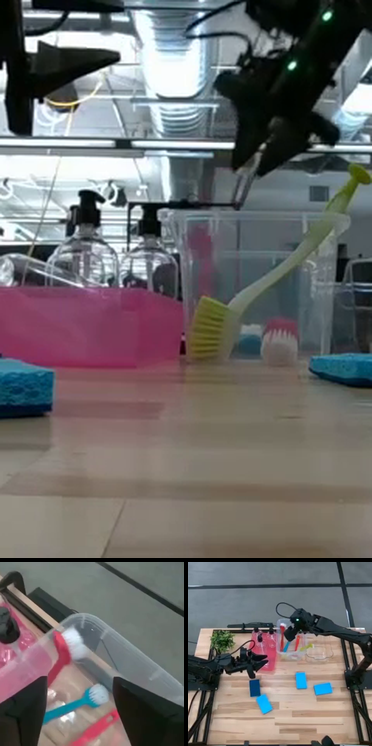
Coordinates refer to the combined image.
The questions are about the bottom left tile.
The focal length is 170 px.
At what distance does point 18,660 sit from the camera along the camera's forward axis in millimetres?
203

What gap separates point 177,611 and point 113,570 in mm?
777

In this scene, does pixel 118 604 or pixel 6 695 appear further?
pixel 118 604

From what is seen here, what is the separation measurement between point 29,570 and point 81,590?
61.5 cm

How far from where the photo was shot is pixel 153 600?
170.6 cm

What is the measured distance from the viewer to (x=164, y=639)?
1.51m

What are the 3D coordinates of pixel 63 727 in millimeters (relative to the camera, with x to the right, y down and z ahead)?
(-56, 143, 315)

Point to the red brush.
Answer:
(67,649)

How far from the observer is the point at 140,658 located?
23.4 cm

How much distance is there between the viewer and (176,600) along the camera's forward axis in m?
1.74

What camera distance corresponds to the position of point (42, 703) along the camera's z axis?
0.284ft

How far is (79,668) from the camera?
0.36 m

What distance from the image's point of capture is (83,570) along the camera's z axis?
180.6cm

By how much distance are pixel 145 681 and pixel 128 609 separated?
1.47 m

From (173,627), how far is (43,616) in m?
1.45

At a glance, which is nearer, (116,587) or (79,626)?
(79,626)

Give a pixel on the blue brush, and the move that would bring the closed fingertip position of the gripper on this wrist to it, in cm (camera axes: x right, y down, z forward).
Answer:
(76, 702), offset (-2.2, 7.5, 20.9)

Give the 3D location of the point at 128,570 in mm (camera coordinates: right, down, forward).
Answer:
(384, -909, 1875)
